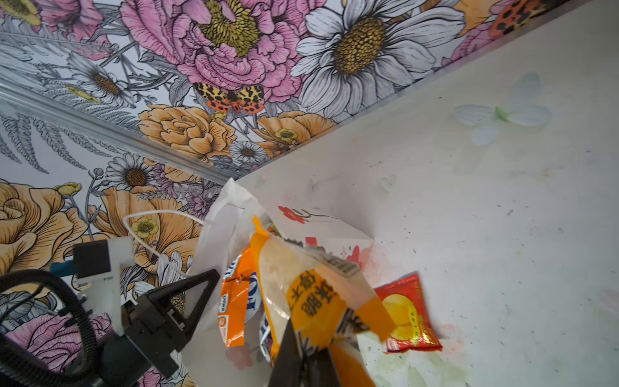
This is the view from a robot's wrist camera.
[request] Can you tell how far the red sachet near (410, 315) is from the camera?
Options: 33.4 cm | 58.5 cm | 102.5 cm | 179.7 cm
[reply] 33.4 cm
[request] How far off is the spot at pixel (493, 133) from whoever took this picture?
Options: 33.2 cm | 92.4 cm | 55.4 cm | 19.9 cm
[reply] 33.2 cm
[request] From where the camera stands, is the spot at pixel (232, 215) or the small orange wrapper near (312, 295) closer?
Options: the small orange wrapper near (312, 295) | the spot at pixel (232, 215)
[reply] the small orange wrapper near (312, 295)
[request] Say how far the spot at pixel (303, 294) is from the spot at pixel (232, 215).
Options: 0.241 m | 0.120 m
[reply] 0.241 m
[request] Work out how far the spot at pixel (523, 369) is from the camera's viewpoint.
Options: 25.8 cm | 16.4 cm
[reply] 25.8 cm
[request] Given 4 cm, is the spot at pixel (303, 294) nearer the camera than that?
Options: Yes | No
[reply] No
